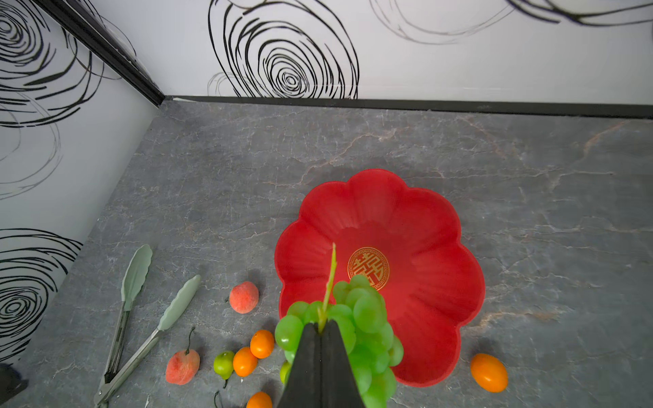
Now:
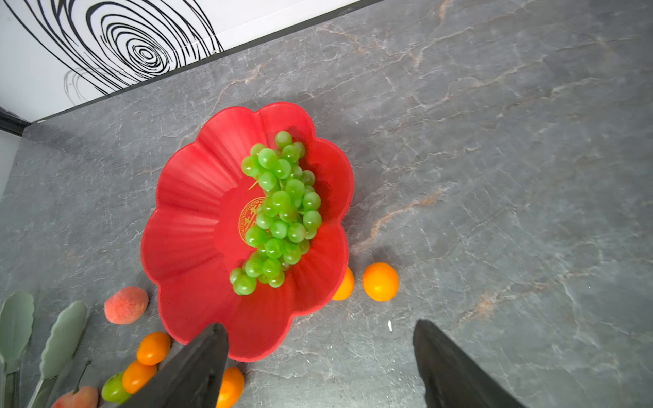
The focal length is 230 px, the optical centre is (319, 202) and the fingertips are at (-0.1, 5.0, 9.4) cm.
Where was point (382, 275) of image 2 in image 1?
[494, 370]
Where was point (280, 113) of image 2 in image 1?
[431, 199]
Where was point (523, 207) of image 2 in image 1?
[636, 359]
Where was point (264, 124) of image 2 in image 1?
[411, 199]
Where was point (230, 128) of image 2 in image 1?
[378, 186]
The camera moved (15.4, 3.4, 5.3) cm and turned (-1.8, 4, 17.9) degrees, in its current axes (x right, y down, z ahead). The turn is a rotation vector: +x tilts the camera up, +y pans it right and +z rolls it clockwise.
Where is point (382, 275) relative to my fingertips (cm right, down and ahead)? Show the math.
In image 1: (494, 370)
Lens distortion: small
With the camera's turn undone = (494, 370) rotated by (1.8, -4, -17.9) degrees = (505, 296)
Parallax in x = 505 - 382 = 123 px
Pixels from centre = 505 - 319 = 186 px
Depth = (focal length * move right - pixels from centre * move ahead) / parallax = (230 * 15.4 - 186 * 5.3) / 123 = (3542 - 985.8) / 123 = 2556.2 / 123 = 20.8 cm
Right of the camera ~ 5.7 cm
Down from the camera ~ 6.1 cm
From the fingertips = (right, down, depth) - fingertips = (5.7, 6.1, 20.8) - (-0.1, 5.0, 9.4) = (5.8, 1.1, 11.4) cm
Is that point where the fingertips would close? no
